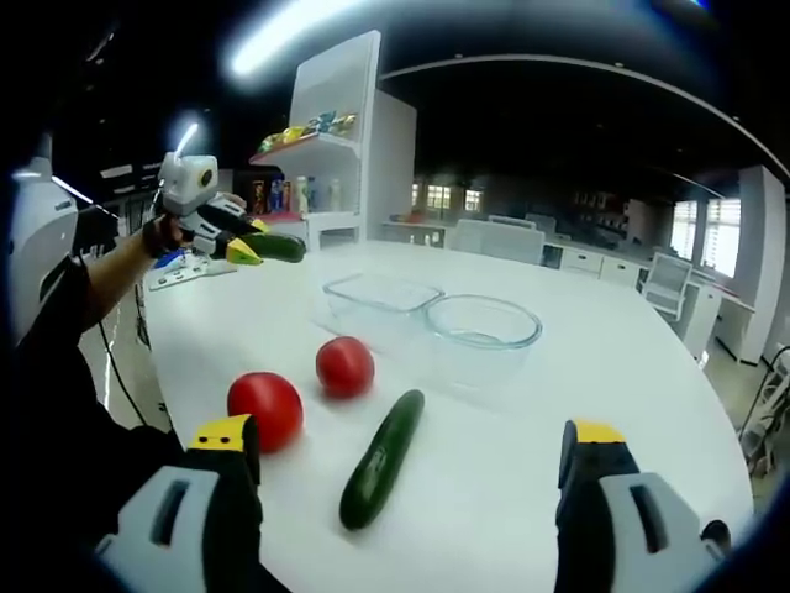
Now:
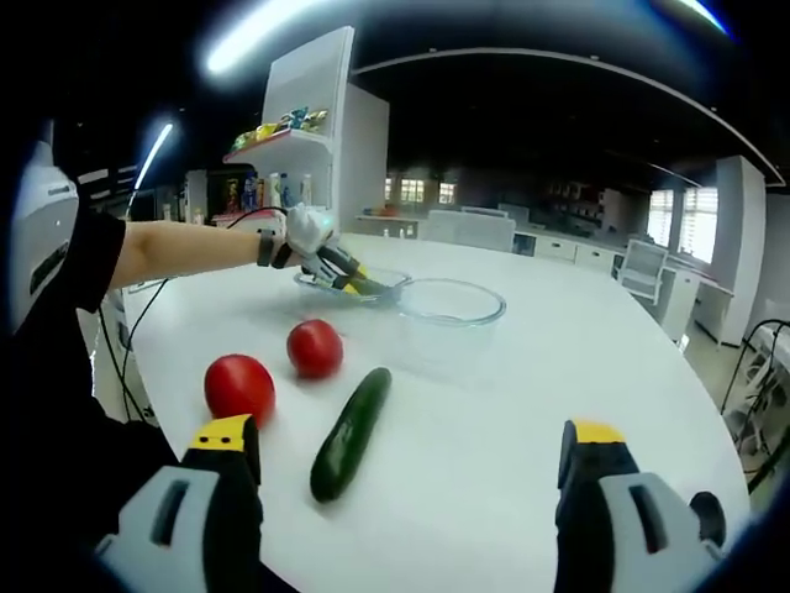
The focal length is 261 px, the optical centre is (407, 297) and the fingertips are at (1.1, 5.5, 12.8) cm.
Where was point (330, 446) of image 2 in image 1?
[362, 474]
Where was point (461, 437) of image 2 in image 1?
[494, 465]
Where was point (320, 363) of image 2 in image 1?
[350, 382]
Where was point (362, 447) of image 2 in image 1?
[394, 475]
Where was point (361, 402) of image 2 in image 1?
[394, 427]
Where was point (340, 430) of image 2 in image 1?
[373, 458]
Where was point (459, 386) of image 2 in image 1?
[495, 410]
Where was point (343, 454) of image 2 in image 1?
[375, 482]
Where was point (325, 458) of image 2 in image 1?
[356, 486]
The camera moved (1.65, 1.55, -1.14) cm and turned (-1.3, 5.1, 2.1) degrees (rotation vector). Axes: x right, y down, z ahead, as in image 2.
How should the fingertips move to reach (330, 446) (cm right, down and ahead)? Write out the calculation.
In image 1: (362, 474)
Lens distortion: too large to triangulate
Depth by eye ≈ 16.5 cm
Right of the camera ≈ -5.7 cm
Down from the camera ≈ 11.0 cm
From the fingertips = (right, down, depth) - fingertips = (-5.7, 11.0, 16.5) - (1.1, 5.5, 12.8) = (-6.8, 5.5, 3.7) cm
Between the fingers? no
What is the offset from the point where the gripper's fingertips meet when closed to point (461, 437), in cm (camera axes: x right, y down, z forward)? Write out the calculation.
In image 1: (494, 465)
Lens distortion: too large to triangulate
Depth by eye ≈ 21.3 cm
Right of the camera ≈ 5.0 cm
Down from the camera ≈ 13.0 cm
From the fingertips = (right, down, depth) - fingertips = (5.0, 13.0, 21.3) - (1.1, 5.5, 12.8) = (3.9, 7.5, 8.5) cm
Between the fingers? no
